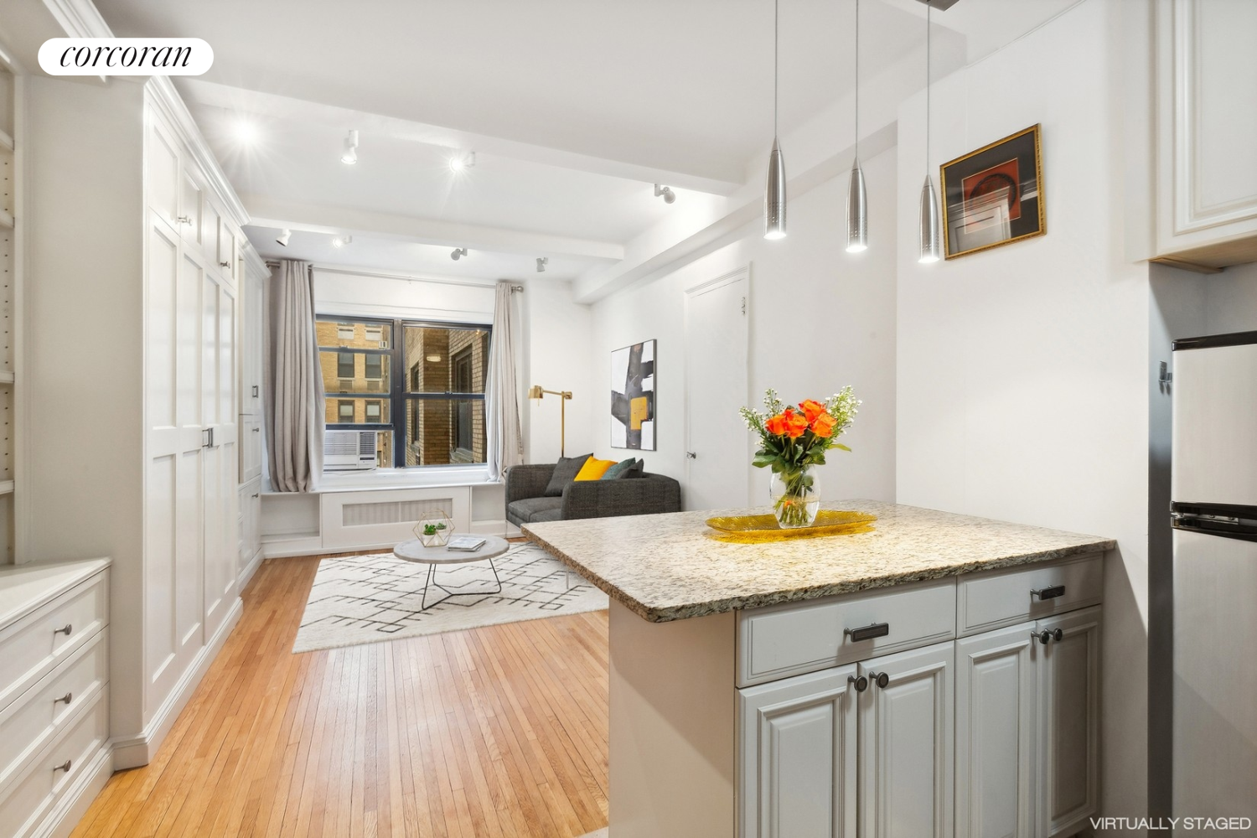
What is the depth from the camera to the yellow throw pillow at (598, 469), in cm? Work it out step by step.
Edges: (574, 480), (617, 463)
Actual size across the line of sight ≈ 41.6 cm
Size in pixels = √((617 - 574)² + (480 - 463)²) = 46 px
Focal length ≈ 600 px
Depth = focal length · actual size / size in pixels = 600 · 41.6 / 46 = 542.6 cm
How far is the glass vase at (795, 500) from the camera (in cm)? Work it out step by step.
Edges: (798, 470), (798, 527)
Actual size across the line of sight ≈ 17.7 cm
Size in pixels = 527 - 470 = 57 px
Depth = focal length · actual size / size in pixels = 600 · 17.7 / 57 = 186.3 cm
